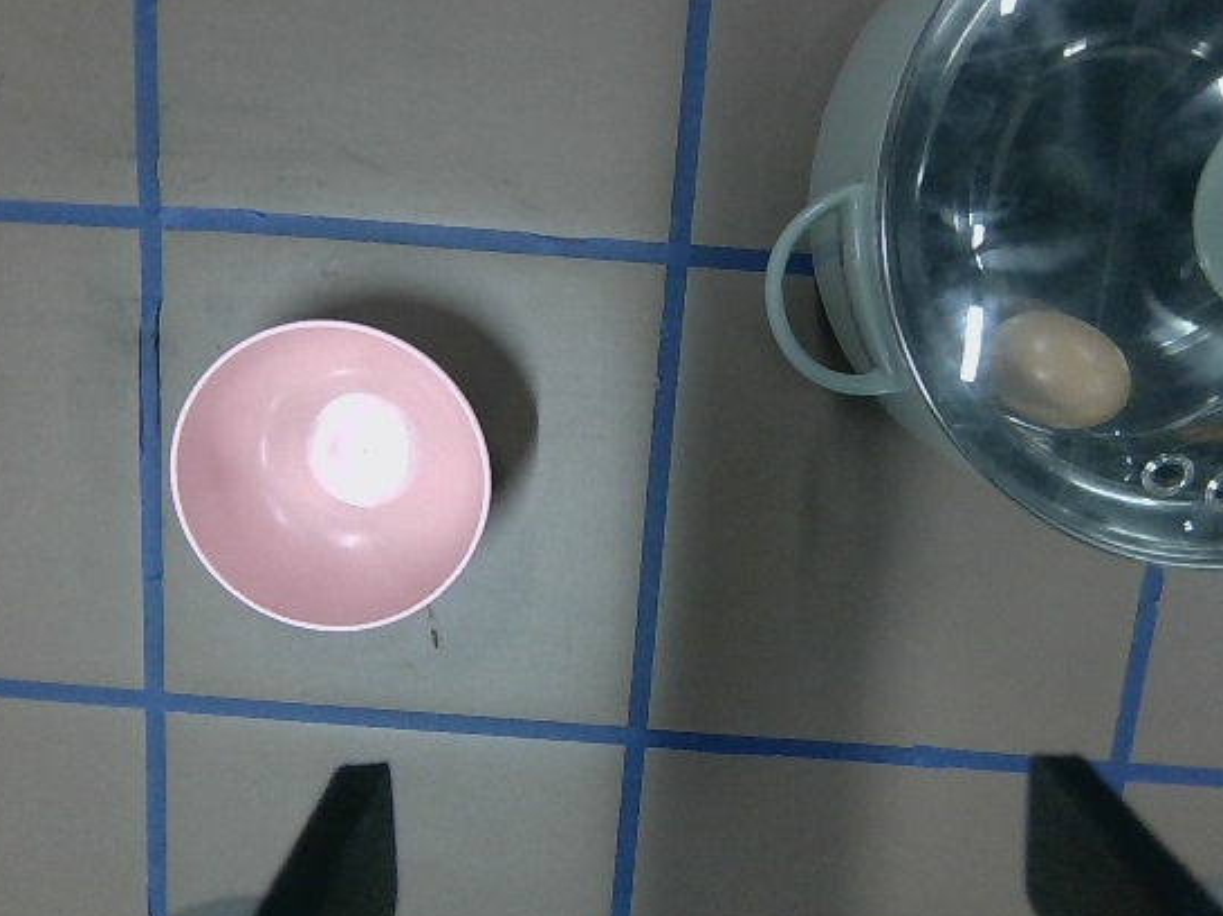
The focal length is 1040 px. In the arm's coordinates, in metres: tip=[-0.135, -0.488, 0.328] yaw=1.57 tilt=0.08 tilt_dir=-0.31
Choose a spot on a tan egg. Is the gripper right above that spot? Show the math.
Tan egg: pixel (1055, 371)
Spot straight below the gripper: (664, 408)
Gap right in the picture ≈ 0.151 m
Gap up in the picture ≈ 0.026 m
Picture right, in the arm's axes = (cos(yaw), sin(yaw)) = (cos(1.57), sin(1.57)) = (0.001, 1.000)
Picture up, in the arm's axes = (-sin(yaw), cos(yaw)) = (-1.000, 0.001)
Move = gap right · picture right + gap up · picture up = 0.151 · (0.001, 1.000) + 0.026 · (-1.000, 0.001) = (-0.026, 0.151) m
Goal = tip + move = (-0.135, -0.488) + (-0.026, 0.151) = (-0.161, -0.337) m
Length of the move = √((-0.026)² + 0.151²) = 0.153 m
Lined up (within 0.02 m)? 0.153 ≥ 0.02, so no
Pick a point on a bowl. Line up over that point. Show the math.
Bowl: pixel (328, 450)
Spot straight below the gripper: (664, 408)
Gap right in the picture ≈ -0.156 m
Gap up in the picture ≈ -0.018 m
Picture right, in the arm's axes = (cos(yaw), sin(yaw)) = (cos(1.57), sin(1.57)) = (0.001, 1.000)
Picture up, in the arm's axes = (-sin(yaw), cos(yaw)) = (-1.000, 0.001)
Move = gap right · picture right + gap up · picture up = -0.156 · (0.001, 1.000) + (-0.018) · (-1.000, 0.001) = (0.018, -0.156) m
Goal = tip + move = (-0.135, -0.488) + (0.018, -0.156) = (-0.117, -0.644) m
Length of the move = √(0.018² + (-0.156)²) = 0.157 m
Lined up to begin with (within 0.02 m)? 0.157 ≥ 0.02, so no
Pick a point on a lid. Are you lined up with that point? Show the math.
Lid: pixel (1105, 191)
Spot straight below the gripper: (664, 408)
Gap right in the picture ≈ 0.173 m
Gap up in the picture ≈ 0.095 m
Picture right, in the arm's axes = (cos(yaw), sin(yaw)) = (cos(1.57), sin(1.57)) = (0.001, 1.000)
Picture up, in the arm's axes = (-sin(yaw), cos(yaw)) = (-1.000, 0.001)
Move = gap right · picture right + gap up · picture up = 0.173 · (0.001, 1.000) + 0.095 · (-1.000, 0.001) = (-0.095, 0.173) m
Goal = tip + move = (-0.135, -0.488) + (-0.095, 0.173) = (-0.230, -0.315) m
Length of the move = √((-0.095)² + 0.173²) = 0.197 m
Lined up (within 0.02 m)? 0.197 ≥ 0.02, so no
